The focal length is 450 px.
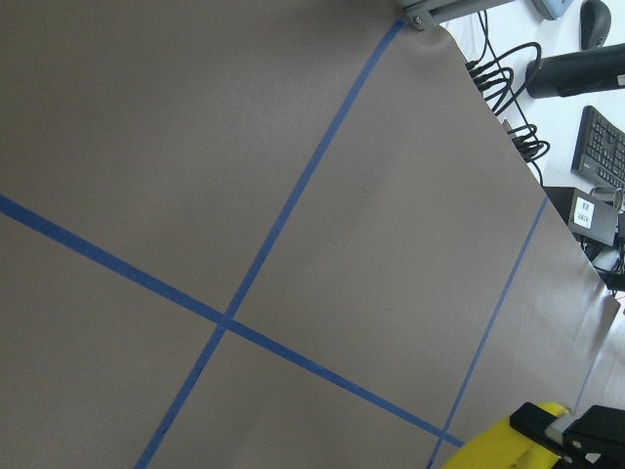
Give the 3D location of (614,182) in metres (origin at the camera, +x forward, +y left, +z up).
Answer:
(1.067, -0.714, 0.128)

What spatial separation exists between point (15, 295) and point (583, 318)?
911mm

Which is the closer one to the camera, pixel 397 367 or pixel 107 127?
pixel 107 127

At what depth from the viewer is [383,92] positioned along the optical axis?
0.481 meters

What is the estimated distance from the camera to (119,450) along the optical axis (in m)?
0.360

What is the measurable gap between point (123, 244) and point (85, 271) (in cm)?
3.2

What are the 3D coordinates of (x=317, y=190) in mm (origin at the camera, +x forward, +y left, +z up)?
(445, -5, 46)

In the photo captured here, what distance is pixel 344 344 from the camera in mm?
493

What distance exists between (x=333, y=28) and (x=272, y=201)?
0.578 ft

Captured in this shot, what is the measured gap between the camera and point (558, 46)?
2.840ft

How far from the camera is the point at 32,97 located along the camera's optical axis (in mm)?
296

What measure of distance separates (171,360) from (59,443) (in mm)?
96

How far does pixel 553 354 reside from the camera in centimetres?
80.1

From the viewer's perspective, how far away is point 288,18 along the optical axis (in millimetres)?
402

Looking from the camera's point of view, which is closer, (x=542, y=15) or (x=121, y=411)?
(x=121, y=411)

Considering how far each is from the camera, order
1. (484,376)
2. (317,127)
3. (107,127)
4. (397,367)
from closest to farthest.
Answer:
(107,127), (317,127), (397,367), (484,376)

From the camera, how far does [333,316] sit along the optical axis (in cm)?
47.8

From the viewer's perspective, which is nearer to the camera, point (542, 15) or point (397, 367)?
point (397, 367)

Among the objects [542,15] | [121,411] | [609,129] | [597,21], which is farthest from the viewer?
[609,129]

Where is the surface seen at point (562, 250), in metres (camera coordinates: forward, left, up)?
(0.771, -0.425, -0.024)

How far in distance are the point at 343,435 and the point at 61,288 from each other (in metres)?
0.340

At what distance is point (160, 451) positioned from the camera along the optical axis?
1.246 ft

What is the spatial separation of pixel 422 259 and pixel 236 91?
302 millimetres
